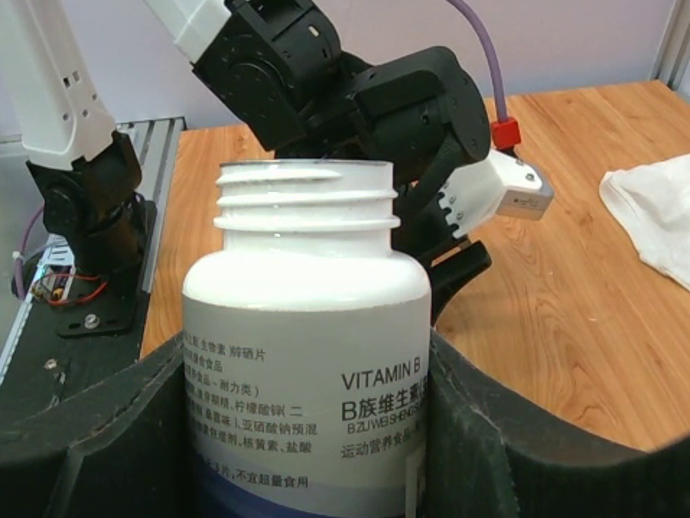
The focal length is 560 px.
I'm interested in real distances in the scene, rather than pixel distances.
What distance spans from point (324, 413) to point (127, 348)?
46.1 centimetres

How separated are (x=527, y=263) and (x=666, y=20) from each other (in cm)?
50.4

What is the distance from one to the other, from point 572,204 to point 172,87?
1.824ft

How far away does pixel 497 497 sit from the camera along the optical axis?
65 millimetres

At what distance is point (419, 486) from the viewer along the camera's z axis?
11.0cm

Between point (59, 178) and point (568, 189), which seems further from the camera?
point (568, 189)

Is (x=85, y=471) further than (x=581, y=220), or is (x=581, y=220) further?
(x=581, y=220)

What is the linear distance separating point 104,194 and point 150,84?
349 mm

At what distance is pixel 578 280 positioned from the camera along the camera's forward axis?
0.546 m

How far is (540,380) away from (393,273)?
0.408m

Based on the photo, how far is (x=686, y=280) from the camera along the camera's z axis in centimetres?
53.2

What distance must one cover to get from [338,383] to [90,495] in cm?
4.0

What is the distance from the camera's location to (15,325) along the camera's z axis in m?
0.531

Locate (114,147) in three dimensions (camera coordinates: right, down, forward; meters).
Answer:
(-0.207, -0.100, 0.499)

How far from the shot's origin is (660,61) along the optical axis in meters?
0.844

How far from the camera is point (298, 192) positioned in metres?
0.097

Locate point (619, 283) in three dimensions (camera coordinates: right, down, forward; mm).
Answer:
(265, 24, 542)

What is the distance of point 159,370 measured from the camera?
108 millimetres

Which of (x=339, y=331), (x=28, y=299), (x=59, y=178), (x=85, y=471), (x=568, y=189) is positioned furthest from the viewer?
(x=568, y=189)

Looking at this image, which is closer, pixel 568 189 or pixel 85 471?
pixel 85 471

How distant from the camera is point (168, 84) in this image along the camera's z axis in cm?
78.9

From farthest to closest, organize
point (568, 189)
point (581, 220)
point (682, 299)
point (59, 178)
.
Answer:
point (568, 189) → point (581, 220) → point (682, 299) → point (59, 178)

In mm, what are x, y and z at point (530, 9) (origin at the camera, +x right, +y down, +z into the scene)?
(256, -345, 775)
